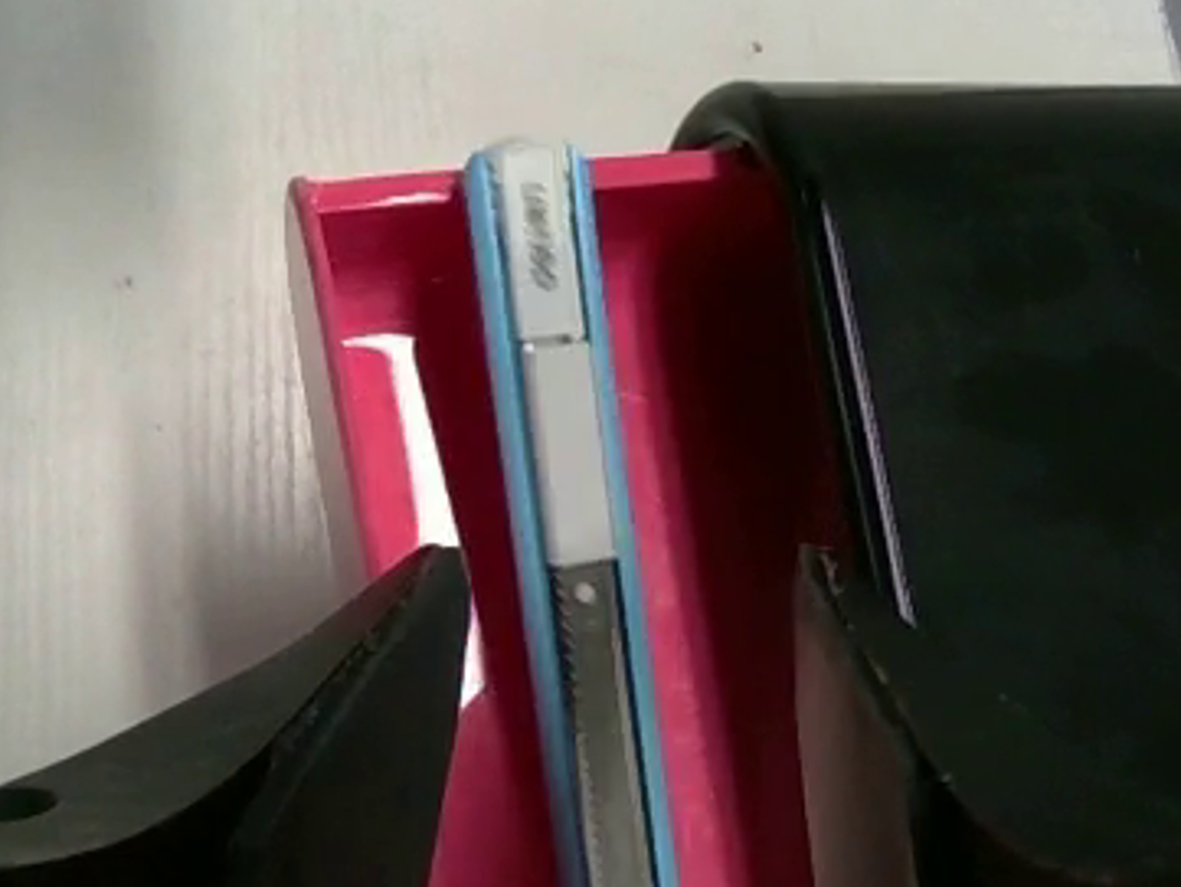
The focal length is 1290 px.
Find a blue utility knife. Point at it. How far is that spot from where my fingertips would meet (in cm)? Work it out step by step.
Where the fingertips would meet: at (627, 581), depth ≈ 14.9 cm
Blue utility knife: at (531, 191), depth ≈ 17.4 cm
Ahead = object depth - fingertip depth = 17.4 - 14.9 = 2.5 cm
Right of the fingertips ≈ -1.4 cm
Down from the fingertips ≈ -5.0 cm
Total distance = sqrt(ahead^2 + right^2 + down^2) = sqrt(2.5^2 + (-1.4)^2 + (-5.0)^2) = 5.8 cm
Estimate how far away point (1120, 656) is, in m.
0.184
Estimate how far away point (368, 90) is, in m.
0.359
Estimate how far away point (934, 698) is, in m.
0.100
